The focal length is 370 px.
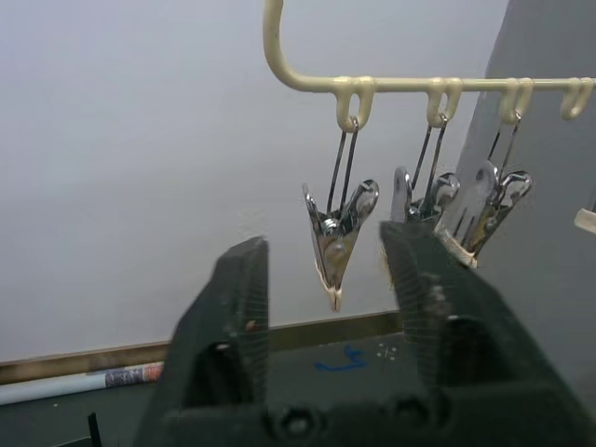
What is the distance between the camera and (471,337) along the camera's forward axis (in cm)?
6.7

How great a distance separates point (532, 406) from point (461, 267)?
0.100 feet

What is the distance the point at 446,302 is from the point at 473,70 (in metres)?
0.904

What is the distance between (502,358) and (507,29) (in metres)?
0.931

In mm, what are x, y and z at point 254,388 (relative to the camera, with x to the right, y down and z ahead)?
(-9, 32, 72)

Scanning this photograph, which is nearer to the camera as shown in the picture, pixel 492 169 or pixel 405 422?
pixel 405 422

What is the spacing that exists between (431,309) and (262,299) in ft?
0.125

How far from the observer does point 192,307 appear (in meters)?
0.075

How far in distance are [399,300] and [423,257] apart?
17 millimetres

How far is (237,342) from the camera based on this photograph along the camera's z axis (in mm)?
67

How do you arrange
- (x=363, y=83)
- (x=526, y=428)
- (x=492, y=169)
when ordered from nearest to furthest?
(x=526, y=428)
(x=492, y=169)
(x=363, y=83)

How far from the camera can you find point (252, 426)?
0.049 metres

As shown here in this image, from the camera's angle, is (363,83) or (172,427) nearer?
(172,427)

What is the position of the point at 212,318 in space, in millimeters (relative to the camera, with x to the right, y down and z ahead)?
(-16, 18, 70)

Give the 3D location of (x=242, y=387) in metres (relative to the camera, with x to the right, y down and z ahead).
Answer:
(-0.011, 0.031, 0.070)

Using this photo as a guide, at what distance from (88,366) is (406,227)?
3.561ft

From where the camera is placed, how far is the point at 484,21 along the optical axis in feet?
2.575

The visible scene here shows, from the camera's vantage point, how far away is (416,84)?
21.3cm

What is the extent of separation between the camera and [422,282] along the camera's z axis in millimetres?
73

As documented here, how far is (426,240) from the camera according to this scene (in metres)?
0.084

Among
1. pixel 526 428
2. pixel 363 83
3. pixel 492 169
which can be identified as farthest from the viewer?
pixel 363 83

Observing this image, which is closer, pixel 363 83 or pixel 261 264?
pixel 261 264

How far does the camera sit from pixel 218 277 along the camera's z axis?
0.268ft
